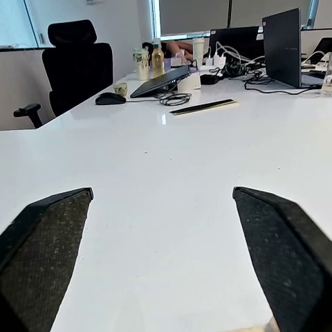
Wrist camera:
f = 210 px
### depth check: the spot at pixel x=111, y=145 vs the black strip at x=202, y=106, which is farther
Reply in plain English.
Between the spot at pixel x=111, y=145 and the black strip at x=202, y=106, the more distant from the lens is the black strip at x=202, y=106.

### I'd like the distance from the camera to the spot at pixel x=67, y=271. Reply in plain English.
The spot at pixel x=67, y=271 appears at a camera distance of 7.3 cm.

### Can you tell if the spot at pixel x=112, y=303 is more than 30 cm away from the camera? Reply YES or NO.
NO

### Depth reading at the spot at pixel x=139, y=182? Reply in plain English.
From where the picture was taken, the spot at pixel x=139, y=182 is about 30.6 cm away.

